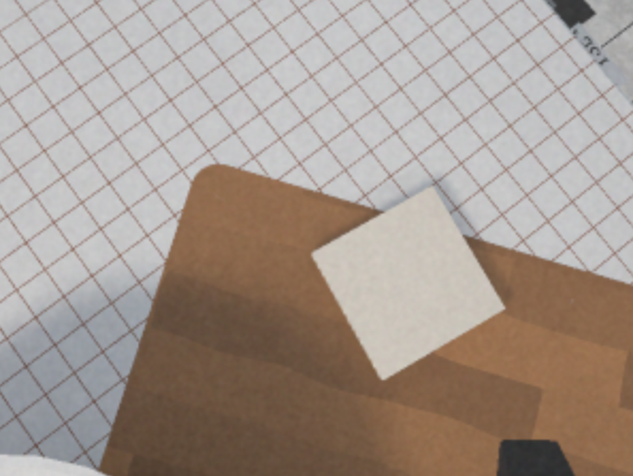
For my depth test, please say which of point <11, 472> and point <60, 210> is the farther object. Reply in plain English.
Out of point <11, 472> and point <60, 210>, the one further from the camera is point <60, 210>.

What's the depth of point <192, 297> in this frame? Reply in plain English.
In this image, the depth of point <192, 297> is roughly 34.0 centimeters.

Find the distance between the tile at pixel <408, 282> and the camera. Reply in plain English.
The camera is separated from the tile at pixel <408, 282> by 33.9 centimeters.

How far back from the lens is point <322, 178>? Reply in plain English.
The camera is separated from point <322, 178> by 34.8 centimeters.

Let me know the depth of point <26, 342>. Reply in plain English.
Measured from the camera, point <26, 342> is 33.6 centimeters away.

